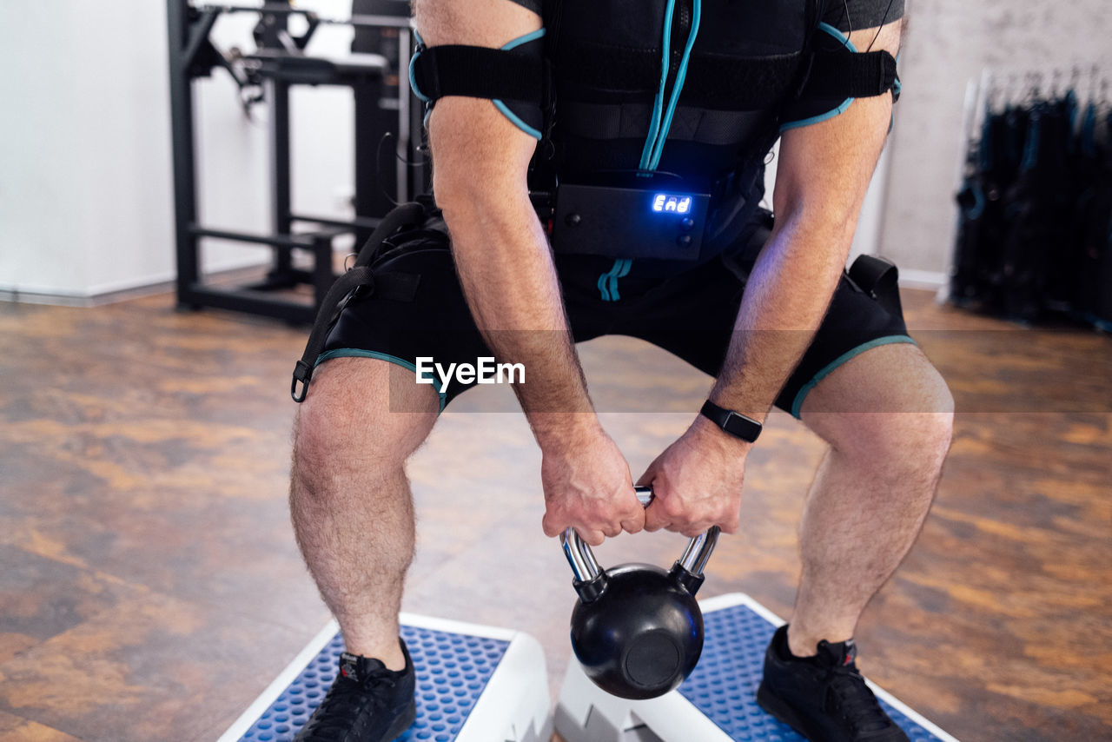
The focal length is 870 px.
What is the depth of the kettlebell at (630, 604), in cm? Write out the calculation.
Opposite edges: (717, 527), (601, 689)
True span ≈ 22.0 cm
Span in the image = sqrt((717 - 601)^2 + (689 - 527)^2) = 199 px
Distance from the camera = focal length * true span / span in the image = 870 * 22.0 / 199 = 96.2 cm
